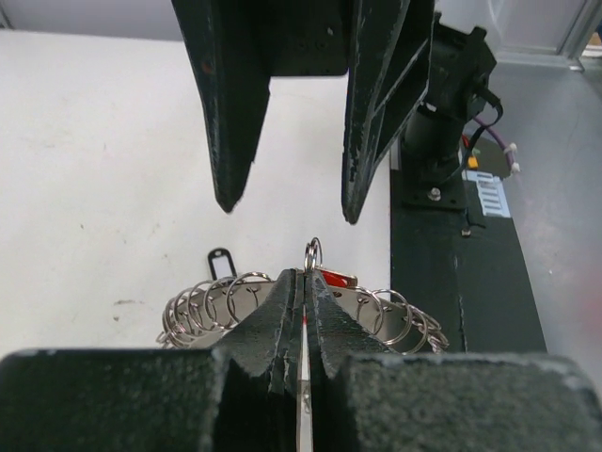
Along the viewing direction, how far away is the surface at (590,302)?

~35.9 cm

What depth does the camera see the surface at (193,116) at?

~52.9 cm

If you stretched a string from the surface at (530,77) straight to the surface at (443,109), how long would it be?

~31.6 cm

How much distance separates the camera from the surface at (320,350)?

~7.5 cm

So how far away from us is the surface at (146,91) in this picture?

~56.4 cm

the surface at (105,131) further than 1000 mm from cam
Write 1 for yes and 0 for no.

0

